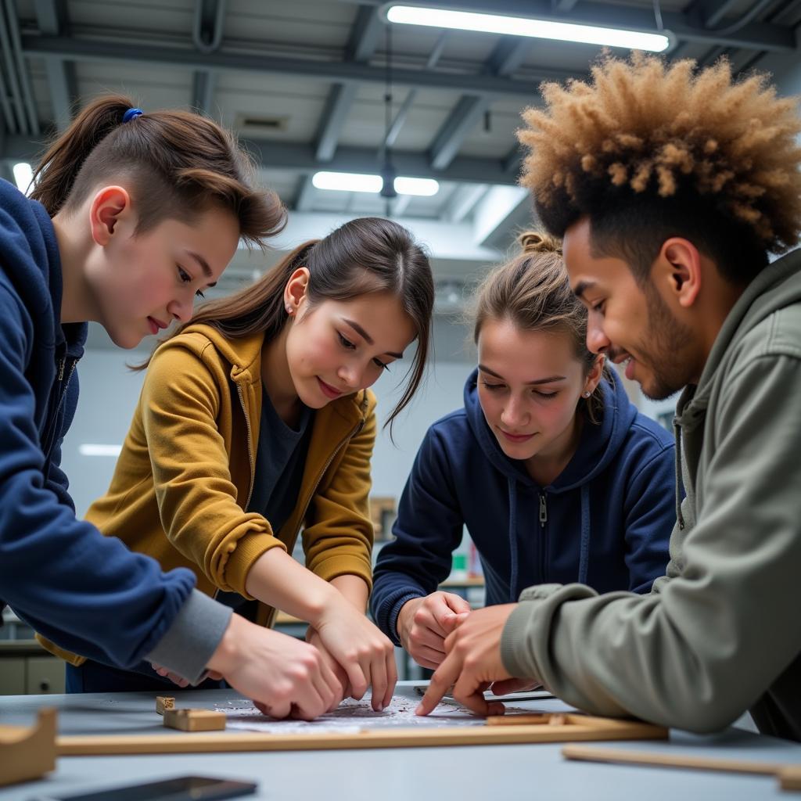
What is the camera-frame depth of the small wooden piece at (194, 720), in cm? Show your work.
Edges: (163, 720), (226, 720)
True size across the line of sight ~ 6.9 cm
Size in pixels = 226 - 163 = 63 px
Focal length ~ 910 px
Depth = focal length * true size / size in pixels = 910 * 6.9 / 63 = 99.7 cm
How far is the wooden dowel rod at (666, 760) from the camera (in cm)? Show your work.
Edges: (561, 752), (781, 770)
True size across the line of sight ~ 20.0 cm
Size in pixels = sqrt((781 - 561)**2 + (770 - 752)**2) = 221 px
Depth = focal length * true size / size in pixels = 910 * 20.0 / 221 = 82.4 cm
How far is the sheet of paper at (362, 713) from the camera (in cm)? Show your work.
Edges: (226, 719), (468, 711)
True size across the line of sight ~ 30.2 cm
Size in pixels = sqrt((468 - 226)**2 + (719 - 711)**2) = 242 px
Depth = focal length * true size / size in pixels = 910 * 30.2 / 242 = 113.6 cm
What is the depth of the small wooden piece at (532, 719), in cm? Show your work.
Edges: (486, 720), (567, 719)
True size across the line of sight ~ 9.2 cm
Size in pixels = sqrt((567 - 486)**2 + (720 - 719)**2) = 81 px
Depth = focal length * true size / size in pixels = 910 * 9.2 / 81 = 103.4 cm
